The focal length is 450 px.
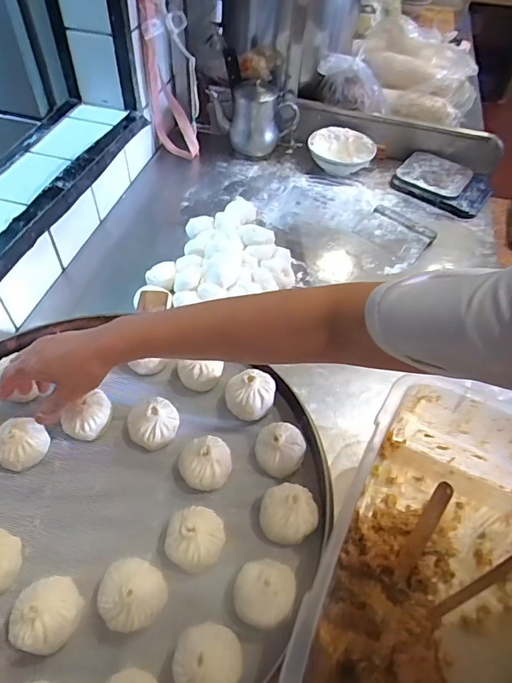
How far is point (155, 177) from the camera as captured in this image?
1.04 meters

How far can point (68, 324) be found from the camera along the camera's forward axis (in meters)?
0.63

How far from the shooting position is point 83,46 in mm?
921

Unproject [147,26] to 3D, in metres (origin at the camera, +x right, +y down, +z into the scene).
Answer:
(-0.213, -0.620, 0.893)

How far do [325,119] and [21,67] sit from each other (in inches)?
27.65

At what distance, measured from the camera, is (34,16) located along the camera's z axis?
2.974 ft

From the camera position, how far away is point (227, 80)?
43.99 inches

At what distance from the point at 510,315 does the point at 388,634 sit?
0.31 m

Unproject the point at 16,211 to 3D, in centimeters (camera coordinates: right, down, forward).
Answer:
(-38.7, -21.0, 73.3)

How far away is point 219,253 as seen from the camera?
2.710 ft

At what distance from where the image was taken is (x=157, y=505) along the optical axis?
0.52 m

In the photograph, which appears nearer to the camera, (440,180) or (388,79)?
(440,180)

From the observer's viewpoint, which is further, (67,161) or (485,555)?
(67,161)

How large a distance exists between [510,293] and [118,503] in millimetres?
448

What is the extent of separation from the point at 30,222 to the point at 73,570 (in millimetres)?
520

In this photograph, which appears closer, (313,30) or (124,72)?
(124,72)

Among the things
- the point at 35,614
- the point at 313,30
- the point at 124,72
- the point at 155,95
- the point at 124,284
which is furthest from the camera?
the point at 313,30

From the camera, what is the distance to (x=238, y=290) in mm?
789

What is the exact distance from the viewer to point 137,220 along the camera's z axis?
96.3 centimetres

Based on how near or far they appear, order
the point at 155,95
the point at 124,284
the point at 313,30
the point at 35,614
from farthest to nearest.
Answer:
the point at 313,30, the point at 155,95, the point at 124,284, the point at 35,614

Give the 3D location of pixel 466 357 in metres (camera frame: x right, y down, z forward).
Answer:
(0.147, 0.011, 0.317)

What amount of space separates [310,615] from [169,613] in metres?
0.15

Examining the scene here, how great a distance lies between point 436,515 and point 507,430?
158 mm
